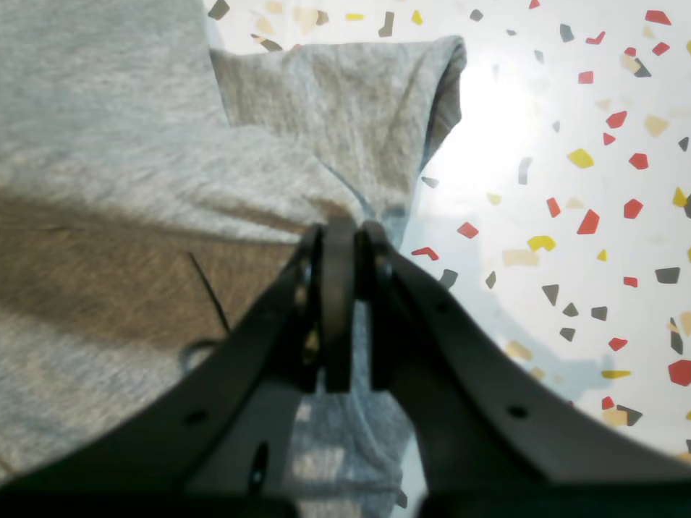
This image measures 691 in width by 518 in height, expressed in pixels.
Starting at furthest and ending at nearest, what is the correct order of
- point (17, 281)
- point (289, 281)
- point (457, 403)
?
point (17, 281), point (289, 281), point (457, 403)

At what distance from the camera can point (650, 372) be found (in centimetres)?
18.4

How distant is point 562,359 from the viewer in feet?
0.607

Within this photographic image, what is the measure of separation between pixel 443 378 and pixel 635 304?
0.175 m

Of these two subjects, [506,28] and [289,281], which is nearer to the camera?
[289,281]

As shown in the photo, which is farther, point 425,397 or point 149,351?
point 149,351

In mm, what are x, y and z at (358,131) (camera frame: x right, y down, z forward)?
(6, -55, 170)

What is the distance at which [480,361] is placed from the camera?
6.7cm

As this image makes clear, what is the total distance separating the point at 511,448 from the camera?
0.163 feet

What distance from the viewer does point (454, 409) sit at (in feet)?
0.208

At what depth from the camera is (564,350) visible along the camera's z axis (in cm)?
18.6

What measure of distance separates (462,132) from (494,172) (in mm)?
26

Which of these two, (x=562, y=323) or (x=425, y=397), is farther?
(x=562, y=323)

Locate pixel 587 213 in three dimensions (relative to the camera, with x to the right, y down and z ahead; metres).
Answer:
(0.121, -0.023, 0.196)

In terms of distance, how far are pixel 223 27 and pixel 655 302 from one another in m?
0.252

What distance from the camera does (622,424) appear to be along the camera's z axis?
7.10 inches

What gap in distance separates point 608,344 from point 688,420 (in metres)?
0.050

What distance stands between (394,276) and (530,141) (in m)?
0.150

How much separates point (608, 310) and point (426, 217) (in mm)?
99

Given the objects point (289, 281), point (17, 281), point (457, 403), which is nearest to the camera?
point (457, 403)

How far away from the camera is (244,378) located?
6.4cm

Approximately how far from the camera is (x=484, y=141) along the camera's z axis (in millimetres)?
200

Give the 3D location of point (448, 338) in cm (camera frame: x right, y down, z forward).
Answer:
(1.9, 1.5, 7.2)
